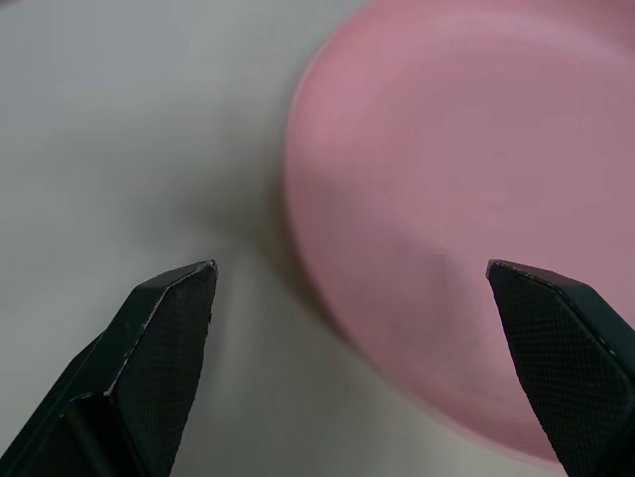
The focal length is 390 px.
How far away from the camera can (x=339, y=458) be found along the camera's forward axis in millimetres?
106

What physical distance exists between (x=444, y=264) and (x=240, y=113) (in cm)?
9.6

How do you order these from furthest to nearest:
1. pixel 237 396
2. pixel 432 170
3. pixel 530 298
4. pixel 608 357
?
pixel 432 170
pixel 237 396
pixel 530 298
pixel 608 357

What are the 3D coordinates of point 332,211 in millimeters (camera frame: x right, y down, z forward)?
(5, -10, 133)

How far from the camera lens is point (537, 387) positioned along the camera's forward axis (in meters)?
0.079

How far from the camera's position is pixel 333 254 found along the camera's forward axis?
128mm

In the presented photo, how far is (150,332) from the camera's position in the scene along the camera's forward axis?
0.066 meters

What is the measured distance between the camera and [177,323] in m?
0.077

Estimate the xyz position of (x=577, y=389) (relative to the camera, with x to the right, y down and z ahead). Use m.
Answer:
(0.044, 0.026, 0.067)

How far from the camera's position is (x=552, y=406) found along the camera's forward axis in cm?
7.4

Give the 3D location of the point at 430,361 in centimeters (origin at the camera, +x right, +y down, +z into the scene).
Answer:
(3.2, 3.5, 11.4)

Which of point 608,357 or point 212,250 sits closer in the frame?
point 608,357

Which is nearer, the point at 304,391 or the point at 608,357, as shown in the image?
the point at 608,357

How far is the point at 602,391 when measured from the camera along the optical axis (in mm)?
61

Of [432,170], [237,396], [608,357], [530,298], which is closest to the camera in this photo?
[608,357]

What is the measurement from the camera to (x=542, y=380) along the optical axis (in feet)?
0.253

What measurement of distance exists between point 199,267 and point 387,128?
94mm

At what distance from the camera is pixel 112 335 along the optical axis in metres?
0.065

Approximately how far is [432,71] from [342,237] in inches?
3.39

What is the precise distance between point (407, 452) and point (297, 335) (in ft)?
0.147

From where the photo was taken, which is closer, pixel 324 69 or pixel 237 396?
pixel 237 396

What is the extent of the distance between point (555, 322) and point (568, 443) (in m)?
0.021

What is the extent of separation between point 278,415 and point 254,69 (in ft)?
0.444
